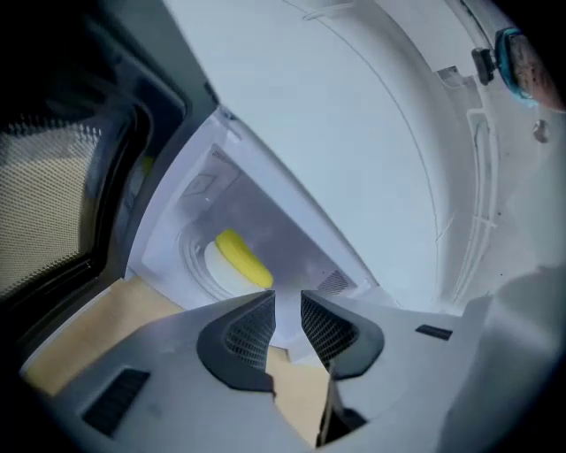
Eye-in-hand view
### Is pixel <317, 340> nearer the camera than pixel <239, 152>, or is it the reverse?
Pixel <317, 340>.

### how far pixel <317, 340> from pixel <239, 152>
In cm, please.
15.8 centimetres.

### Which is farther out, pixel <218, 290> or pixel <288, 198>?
Pixel <218, 290>.

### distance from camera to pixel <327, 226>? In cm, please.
14.1 centimetres.

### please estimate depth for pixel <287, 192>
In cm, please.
12.3 centimetres.

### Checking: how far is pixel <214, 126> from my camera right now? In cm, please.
8.6 centimetres.

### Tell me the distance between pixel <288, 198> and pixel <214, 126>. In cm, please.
9.1 centimetres.

